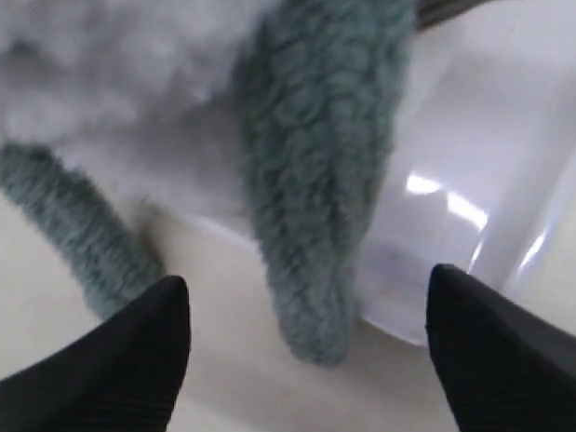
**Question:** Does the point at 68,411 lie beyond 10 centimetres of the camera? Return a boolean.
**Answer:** False

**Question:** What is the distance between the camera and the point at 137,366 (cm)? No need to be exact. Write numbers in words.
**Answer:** Nine centimetres

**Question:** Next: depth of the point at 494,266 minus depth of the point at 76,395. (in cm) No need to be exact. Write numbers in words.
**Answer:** Eleven centimetres

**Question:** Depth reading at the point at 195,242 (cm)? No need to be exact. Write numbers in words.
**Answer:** Twenty-one centimetres

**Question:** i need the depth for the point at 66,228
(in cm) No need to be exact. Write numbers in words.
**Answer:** Sixteen centimetres

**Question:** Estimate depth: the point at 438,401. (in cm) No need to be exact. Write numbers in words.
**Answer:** Eighteen centimetres

